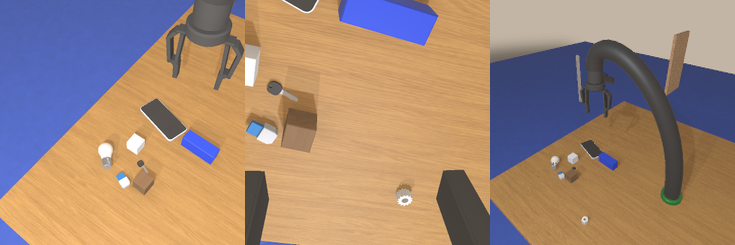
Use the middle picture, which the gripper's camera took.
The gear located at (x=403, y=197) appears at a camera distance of 0.558 m.
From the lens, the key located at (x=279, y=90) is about 0.430 m away.
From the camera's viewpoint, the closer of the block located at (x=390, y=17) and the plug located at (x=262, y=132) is the block.
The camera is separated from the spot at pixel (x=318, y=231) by 0.614 m.
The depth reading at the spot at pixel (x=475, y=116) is 0.497 m.
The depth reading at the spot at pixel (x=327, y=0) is 0.375 m.
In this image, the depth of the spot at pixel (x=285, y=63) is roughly 0.412 m.
